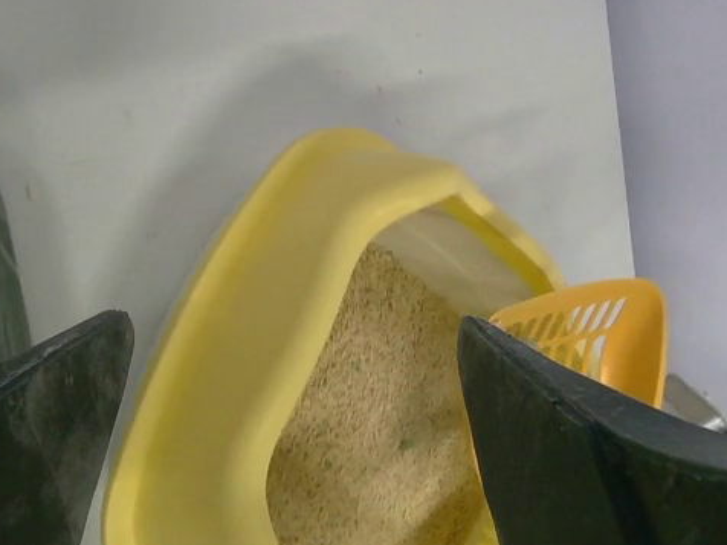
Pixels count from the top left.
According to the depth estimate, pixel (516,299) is 41.2 centimeters from the camera.
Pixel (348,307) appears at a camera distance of 41.9 centimeters.
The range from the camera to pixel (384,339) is 44.6 centimeters.
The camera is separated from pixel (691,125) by 68.9 centimeters.
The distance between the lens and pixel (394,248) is 44.7 centimeters.
